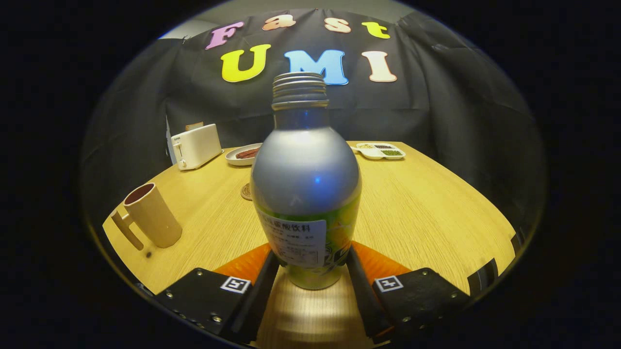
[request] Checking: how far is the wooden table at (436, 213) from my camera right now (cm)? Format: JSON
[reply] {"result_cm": 20.4}
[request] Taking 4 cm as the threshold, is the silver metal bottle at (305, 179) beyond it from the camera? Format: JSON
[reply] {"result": true}
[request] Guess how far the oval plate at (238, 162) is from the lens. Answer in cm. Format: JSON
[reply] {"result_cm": 44.3}
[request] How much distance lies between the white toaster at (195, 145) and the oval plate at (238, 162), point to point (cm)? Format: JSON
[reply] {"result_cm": 21.9}
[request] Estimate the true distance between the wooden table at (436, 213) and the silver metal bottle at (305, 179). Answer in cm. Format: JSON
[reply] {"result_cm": 25.8}
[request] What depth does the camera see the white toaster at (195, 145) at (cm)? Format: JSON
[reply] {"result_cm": 44.9}
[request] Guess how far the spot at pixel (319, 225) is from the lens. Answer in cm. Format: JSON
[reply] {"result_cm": 7.7}
